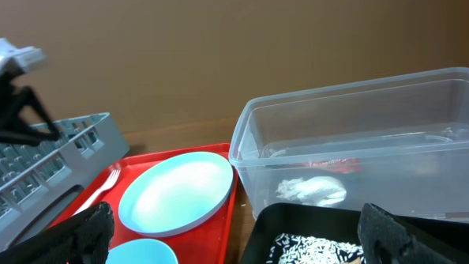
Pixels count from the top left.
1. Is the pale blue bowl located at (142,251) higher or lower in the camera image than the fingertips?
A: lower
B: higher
A: lower
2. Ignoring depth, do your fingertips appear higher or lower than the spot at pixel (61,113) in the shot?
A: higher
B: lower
B: lower
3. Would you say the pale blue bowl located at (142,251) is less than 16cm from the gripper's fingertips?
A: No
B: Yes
A: No
